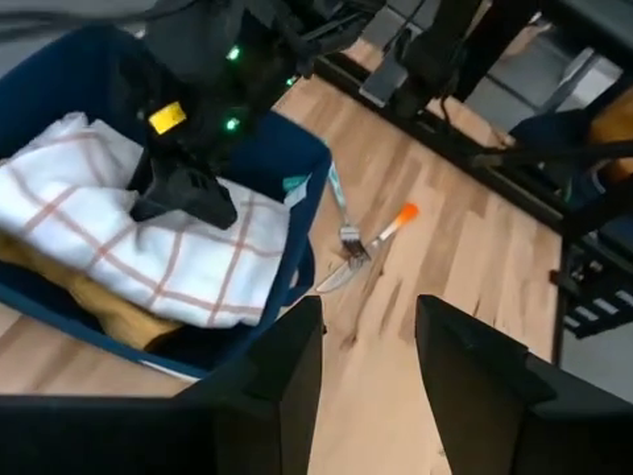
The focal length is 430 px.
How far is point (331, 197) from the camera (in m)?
0.658
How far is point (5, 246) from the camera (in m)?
0.404
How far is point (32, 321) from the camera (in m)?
0.401
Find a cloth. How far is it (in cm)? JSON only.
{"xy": [191, 269], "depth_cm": 41.6}
